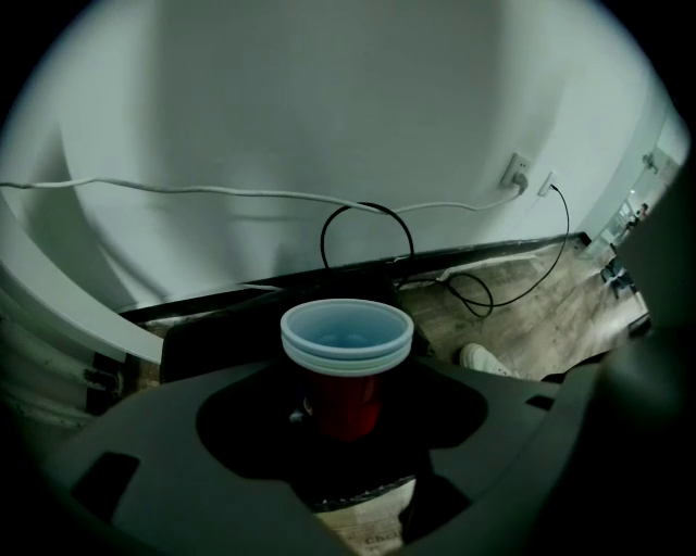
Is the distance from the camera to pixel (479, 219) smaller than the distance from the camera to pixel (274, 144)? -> No.
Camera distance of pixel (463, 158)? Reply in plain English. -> Roughly 0.236 m.
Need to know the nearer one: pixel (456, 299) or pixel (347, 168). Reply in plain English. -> That would be pixel (347, 168).
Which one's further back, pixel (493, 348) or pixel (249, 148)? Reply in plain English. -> Pixel (493, 348) sits farther back.
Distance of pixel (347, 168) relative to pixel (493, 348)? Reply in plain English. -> It comes to 0.614 m.
